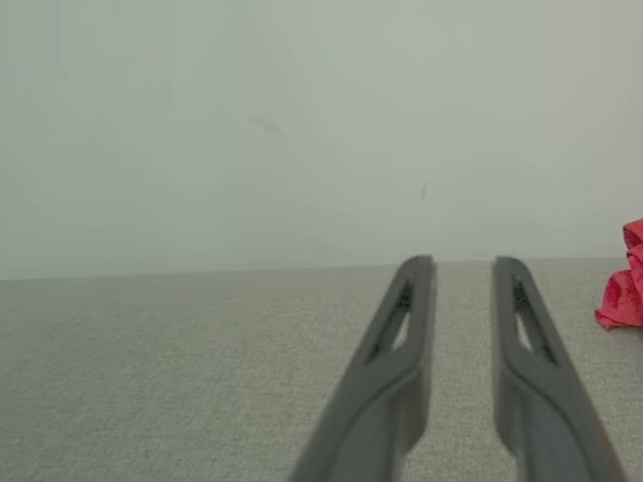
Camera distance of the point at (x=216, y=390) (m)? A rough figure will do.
Somewhere near 0.37 meters.

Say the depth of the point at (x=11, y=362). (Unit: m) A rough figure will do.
About 0.45 meters from the camera.

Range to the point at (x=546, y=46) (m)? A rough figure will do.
Its depth is about 0.56 meters.

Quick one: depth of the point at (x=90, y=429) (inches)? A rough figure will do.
The point at (x=90, y=429) sits about 14 inches away.

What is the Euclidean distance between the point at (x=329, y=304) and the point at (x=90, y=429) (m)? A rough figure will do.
Approximately 0.16 meters.

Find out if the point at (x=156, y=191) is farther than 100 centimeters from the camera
Nope

